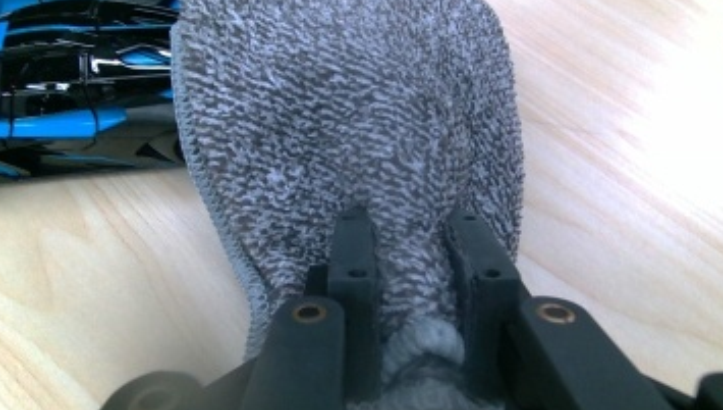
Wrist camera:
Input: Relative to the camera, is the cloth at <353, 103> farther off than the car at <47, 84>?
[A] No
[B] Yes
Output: A
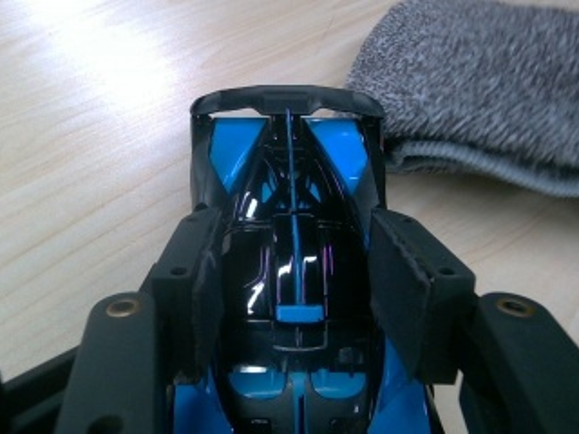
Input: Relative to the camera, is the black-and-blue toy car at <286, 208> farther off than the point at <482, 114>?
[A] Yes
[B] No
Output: B
